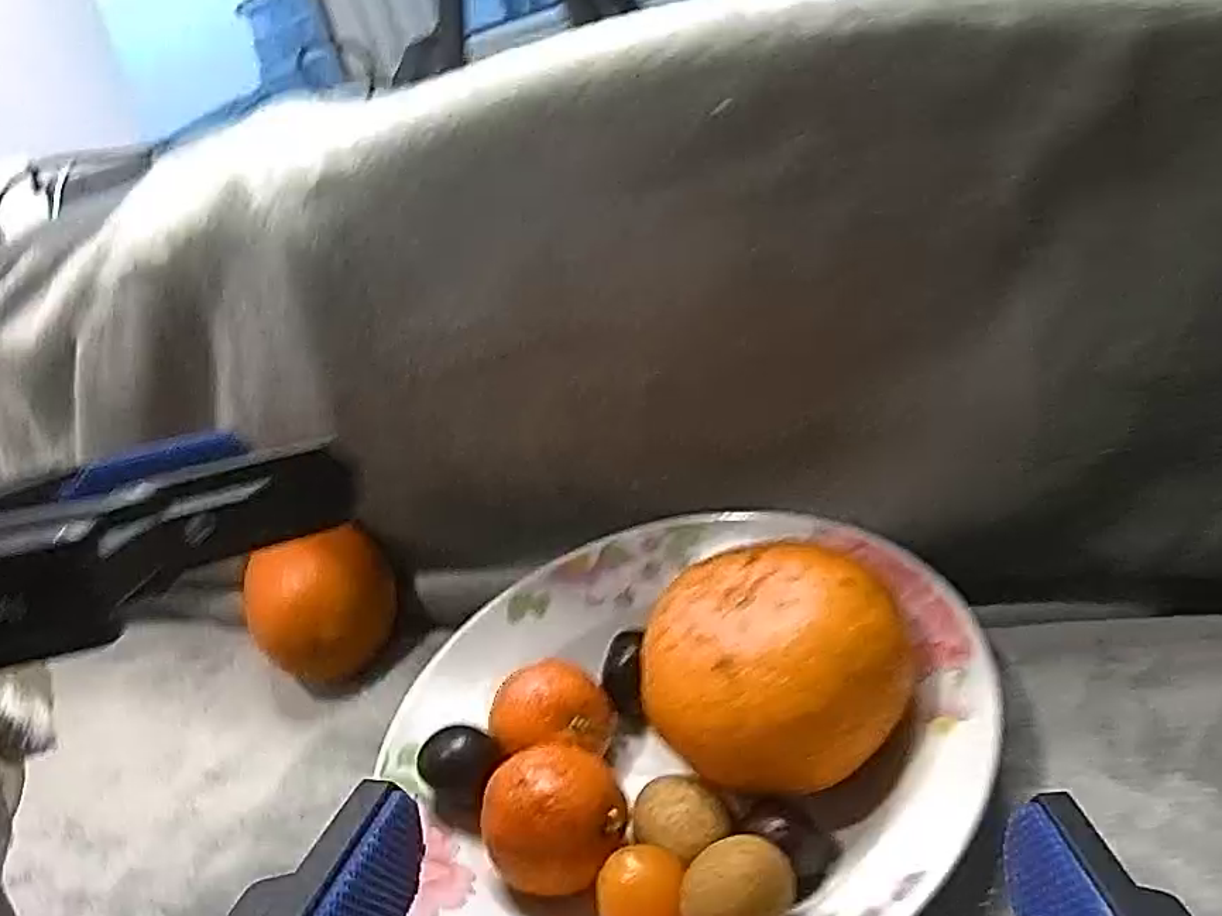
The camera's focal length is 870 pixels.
How much is the width of the large orange near (773, 659)?
Answer: 7.0 cm
how far the large orange near (773, 659) from the plate near (908, 812)
Answer: 5.2 cm
Could you estimate how far the plate is from the camera?
Answer: 20.5 cm
